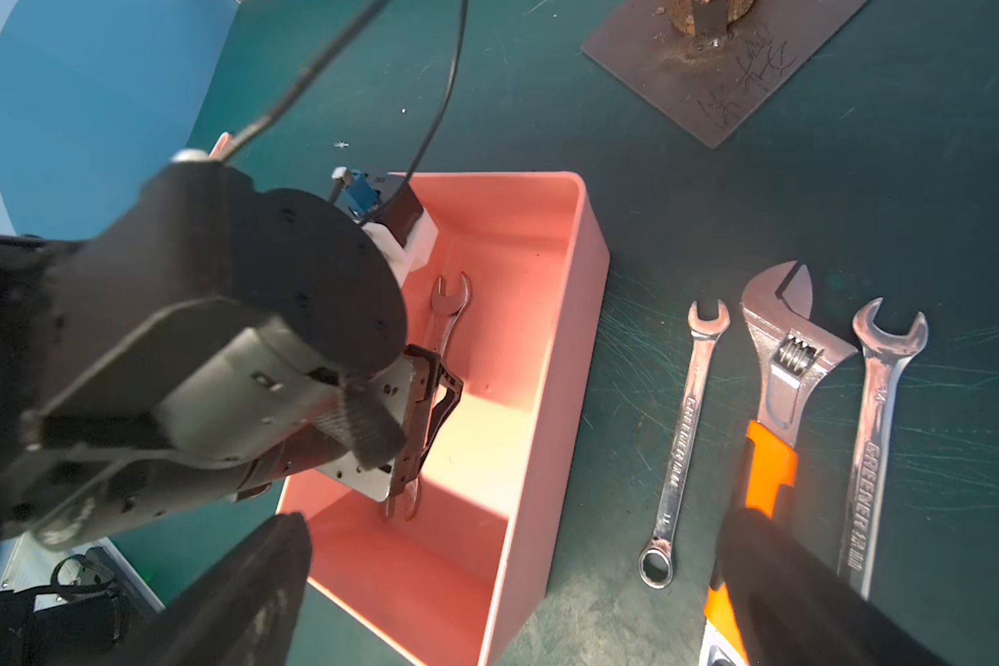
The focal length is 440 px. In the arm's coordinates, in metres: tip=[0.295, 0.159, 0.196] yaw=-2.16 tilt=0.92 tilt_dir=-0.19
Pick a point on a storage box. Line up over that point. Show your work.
Storage box: at (574, 330)
Where the gripper would land: (653, 507)
Offset right in the picture ≈ -0.024 m
Offset up in the picture ≈ 0.086 m
Picture right, in the arm's axes = (cos(yaw), sin(yaw)) = (cos(-2.16), sin(-2.16)) = (-0.556, -0.831)
Picture up, in the arm's axes = (-sin(yaw), cos(yaw)) = (0.831, -0.556)
Move = offset right · picture right + offset up · picture up = -0.024 · (-0.556, -0.831) + 0.086 · (0.831, -0.556) = (0.085, -0.028) m
Target = tip + move = (0.295, 0.159) + (0.085, -0.028) = (0.380, 0.131) m
Distance to move = √(0.085² + (-0.028)²) = 0.089 m
Lined up to begin with (within 0.02 m)? 0.089 ≥ 0.02, so no
